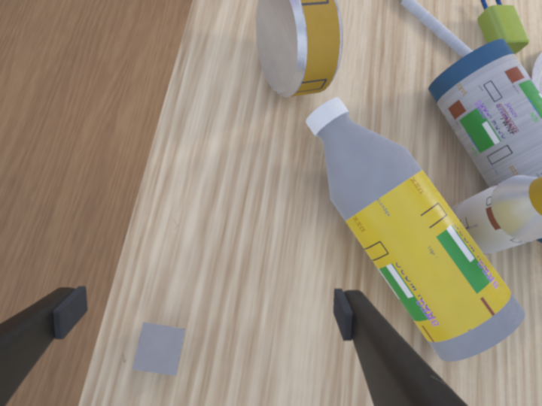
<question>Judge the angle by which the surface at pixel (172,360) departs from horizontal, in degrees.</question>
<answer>0</answer>
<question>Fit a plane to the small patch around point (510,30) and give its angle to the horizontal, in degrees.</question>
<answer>1</answer>
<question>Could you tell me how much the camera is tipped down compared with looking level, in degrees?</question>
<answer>66</answer>
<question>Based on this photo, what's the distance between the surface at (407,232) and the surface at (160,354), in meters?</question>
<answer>0.168</answer>
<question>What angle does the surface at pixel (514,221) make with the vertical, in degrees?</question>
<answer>27</answer>
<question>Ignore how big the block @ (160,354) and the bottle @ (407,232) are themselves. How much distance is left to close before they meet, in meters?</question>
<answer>0.132</answer>
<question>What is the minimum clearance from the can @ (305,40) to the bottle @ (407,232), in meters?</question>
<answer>0.012</answer>
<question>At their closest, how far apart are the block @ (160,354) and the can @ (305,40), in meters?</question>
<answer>0.181</answer>
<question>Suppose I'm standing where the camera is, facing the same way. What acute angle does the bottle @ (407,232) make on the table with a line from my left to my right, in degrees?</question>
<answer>55</answer>
